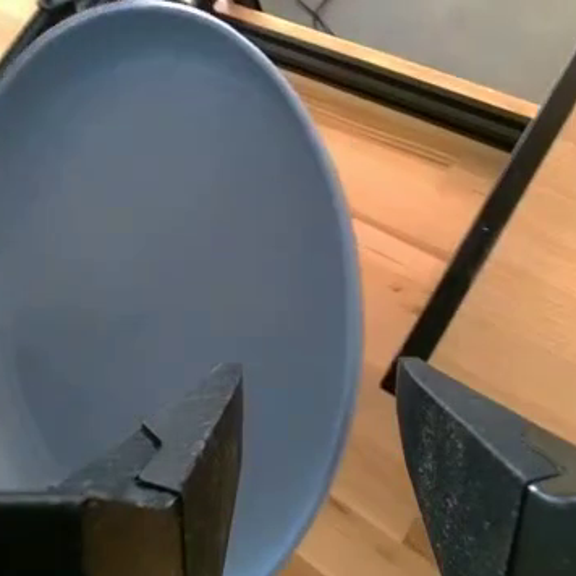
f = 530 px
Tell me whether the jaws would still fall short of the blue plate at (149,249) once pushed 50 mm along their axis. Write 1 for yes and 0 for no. 1
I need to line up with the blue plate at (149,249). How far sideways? Roughly 2.2 in to the left.
